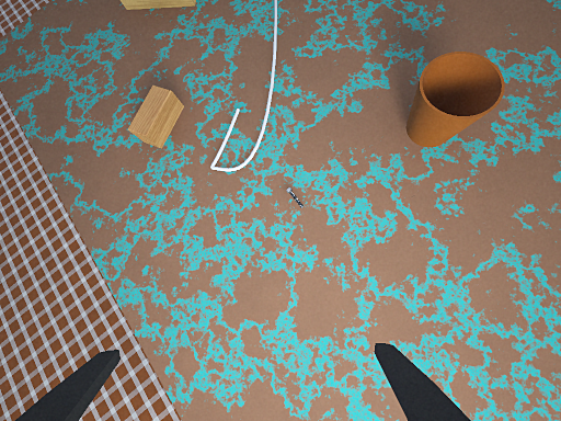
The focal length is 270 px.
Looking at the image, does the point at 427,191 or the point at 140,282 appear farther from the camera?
the point at 140,282

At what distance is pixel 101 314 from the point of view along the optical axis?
1.018 metres

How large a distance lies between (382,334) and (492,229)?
7.53 inches

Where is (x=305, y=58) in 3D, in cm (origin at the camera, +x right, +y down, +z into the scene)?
(4.0, -24.8, 43.4)

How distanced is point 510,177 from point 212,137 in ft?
1.384

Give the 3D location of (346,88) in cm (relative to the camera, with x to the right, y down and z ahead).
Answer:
(10.2, -18.9, 41.1)

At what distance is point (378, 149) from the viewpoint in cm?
38.1

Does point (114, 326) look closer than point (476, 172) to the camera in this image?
No

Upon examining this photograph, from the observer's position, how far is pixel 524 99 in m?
0.369

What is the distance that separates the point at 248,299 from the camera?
35.7 centimetres

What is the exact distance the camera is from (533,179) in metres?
0.343

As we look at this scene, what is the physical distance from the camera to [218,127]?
42.6cm

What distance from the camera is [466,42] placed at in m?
0.401

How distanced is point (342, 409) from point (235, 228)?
25.9cm

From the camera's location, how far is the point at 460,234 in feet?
1.113

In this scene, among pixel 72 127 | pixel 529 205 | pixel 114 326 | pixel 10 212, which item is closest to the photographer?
pixel 529 205

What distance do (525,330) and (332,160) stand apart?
30.5 cm
